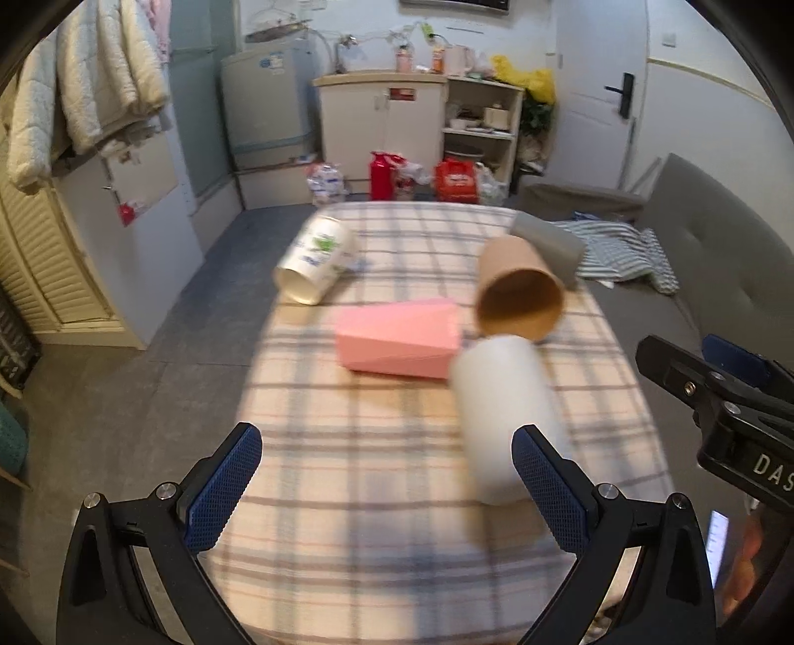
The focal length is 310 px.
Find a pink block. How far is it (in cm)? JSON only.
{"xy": [406, 339], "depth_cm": 22.7}
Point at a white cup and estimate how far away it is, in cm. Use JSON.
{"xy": [323, 249], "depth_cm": 30.5}
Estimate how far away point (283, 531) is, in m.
0.18
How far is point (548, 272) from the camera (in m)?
0.23
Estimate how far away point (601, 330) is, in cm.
30.2
